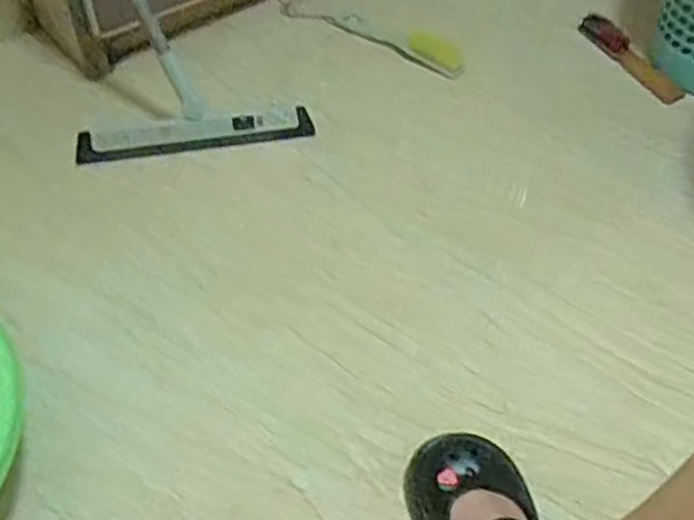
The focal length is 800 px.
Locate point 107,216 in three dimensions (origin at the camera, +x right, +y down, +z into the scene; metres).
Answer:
(-0.297, -0.054, 1.010)

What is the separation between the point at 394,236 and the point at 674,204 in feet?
1.232

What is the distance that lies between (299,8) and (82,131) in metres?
0.404

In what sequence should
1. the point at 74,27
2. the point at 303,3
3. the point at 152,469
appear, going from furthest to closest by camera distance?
the point at 303,3 > the point at 74,27 > the point at 152,469

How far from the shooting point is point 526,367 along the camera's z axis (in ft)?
2.852

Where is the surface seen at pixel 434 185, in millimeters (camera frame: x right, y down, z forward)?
(114, -97, 1037)

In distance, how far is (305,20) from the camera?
1.241 m

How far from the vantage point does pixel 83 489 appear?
0.783 metres

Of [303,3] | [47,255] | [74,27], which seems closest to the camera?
[47,255]

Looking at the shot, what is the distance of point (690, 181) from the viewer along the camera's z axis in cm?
104.7

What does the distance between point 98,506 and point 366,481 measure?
0.840 ft

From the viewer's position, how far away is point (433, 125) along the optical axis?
1091mm

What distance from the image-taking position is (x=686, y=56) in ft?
3.652

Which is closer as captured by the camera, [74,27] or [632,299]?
[632,299]

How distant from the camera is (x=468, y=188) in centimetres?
103.4

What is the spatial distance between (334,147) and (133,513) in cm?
53.1

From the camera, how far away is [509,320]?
905 mm

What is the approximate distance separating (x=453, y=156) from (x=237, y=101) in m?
0.318

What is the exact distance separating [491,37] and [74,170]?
0.623 metres

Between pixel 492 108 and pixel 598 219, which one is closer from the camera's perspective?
pixel 598 219

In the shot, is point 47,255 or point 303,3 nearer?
point 47,255

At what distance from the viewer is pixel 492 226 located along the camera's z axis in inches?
39.37

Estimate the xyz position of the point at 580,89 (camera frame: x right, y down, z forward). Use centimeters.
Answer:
(34.0, -24.9, 114.6)
